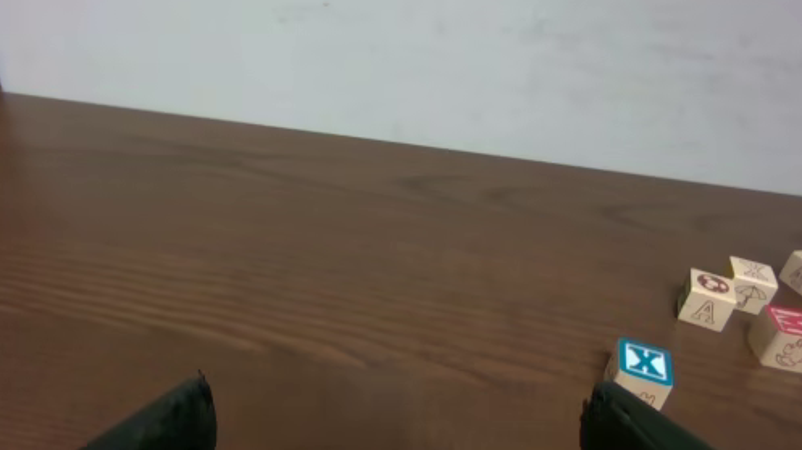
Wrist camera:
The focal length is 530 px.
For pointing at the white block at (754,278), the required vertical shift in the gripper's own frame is down.
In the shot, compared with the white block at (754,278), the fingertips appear lower.
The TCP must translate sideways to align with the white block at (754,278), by 10.3 inches right.
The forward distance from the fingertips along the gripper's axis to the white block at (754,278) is 10.1 inches.
